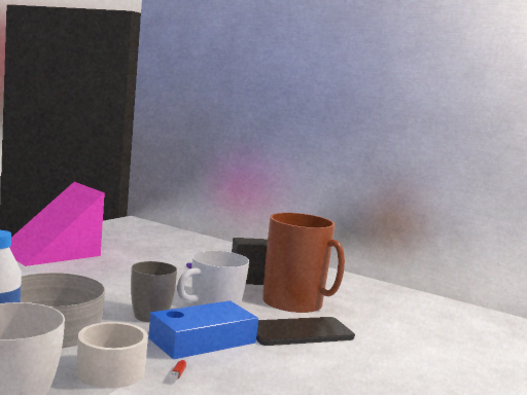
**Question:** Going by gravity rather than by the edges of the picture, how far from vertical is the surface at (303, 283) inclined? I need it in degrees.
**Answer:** About 2 degrees.

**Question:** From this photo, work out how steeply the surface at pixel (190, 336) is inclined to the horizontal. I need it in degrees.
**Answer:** About 90 degrees.

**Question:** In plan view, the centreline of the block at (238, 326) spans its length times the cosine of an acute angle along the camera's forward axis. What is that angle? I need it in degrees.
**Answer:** About 52 degrees.

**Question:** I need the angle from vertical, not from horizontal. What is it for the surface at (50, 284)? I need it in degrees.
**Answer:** About 2 degrees.

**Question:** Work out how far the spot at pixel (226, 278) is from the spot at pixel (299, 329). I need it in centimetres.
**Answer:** About 13 centimeters.

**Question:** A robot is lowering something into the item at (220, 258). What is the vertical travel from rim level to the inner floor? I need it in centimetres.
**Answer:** About 6 centimeters.

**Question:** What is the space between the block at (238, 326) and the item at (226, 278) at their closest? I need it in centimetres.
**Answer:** About 4 centimeters.

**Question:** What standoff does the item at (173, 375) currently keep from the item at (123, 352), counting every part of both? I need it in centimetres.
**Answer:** About 3 centimeters.

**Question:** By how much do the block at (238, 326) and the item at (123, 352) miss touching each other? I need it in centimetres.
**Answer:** About 4 centimeters.

